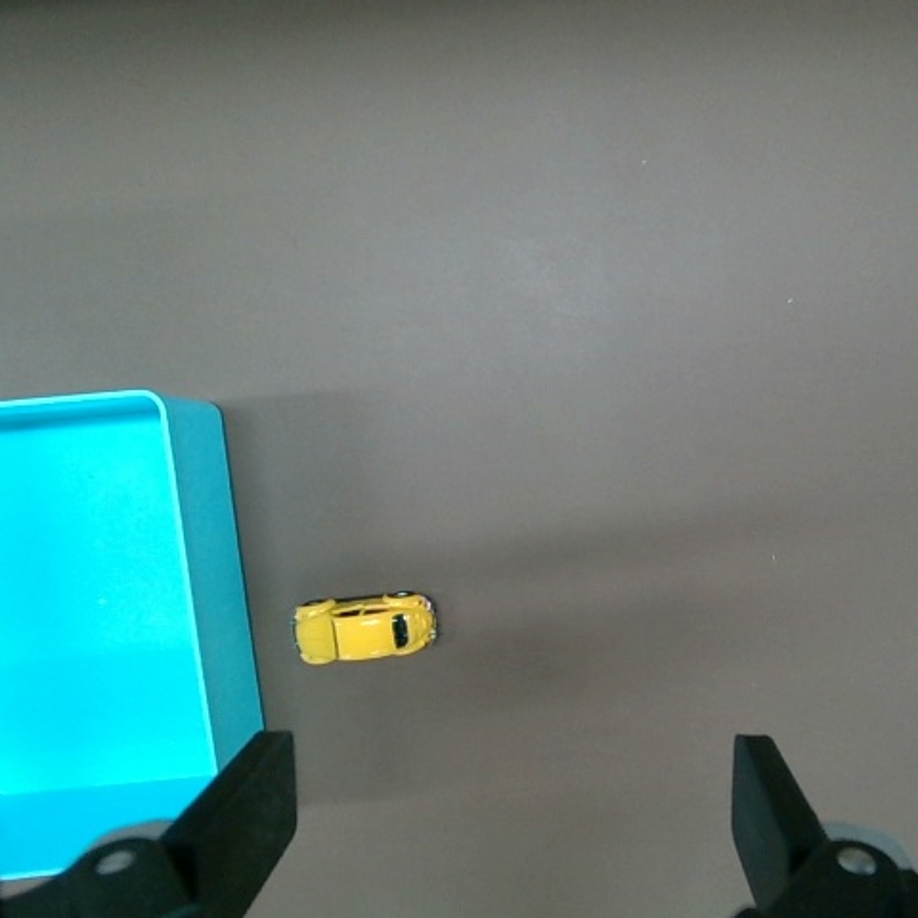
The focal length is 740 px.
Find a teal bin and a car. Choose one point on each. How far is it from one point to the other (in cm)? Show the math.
Teal bin: pixel (102, 674), depth ≈ 55.4 cm
Car: pixel (394, 622), depth ≈ 50.7 cm
Gap in the image plane ≈ 23.8 cm
Depth gap = 55.4 − 50.7 = 4.7 cm
Distance = √(gap in the image plane² + depth gap²) = √(23.8² + 4.7²) = 24.3 cm
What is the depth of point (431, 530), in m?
0.549
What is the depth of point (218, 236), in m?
0.518
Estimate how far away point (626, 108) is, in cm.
51.2
